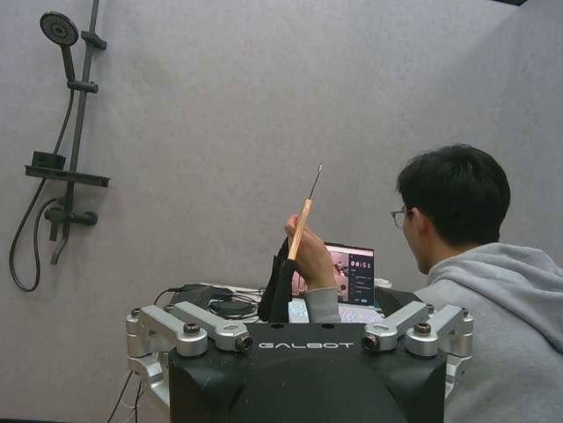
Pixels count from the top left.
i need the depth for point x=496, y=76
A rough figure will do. 158 cm
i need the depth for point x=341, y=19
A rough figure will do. 150 cm
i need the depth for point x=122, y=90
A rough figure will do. 142 cm
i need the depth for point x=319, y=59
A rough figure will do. 150 cm
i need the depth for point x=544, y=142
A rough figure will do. 133 cm
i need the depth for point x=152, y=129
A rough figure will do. 144 cm
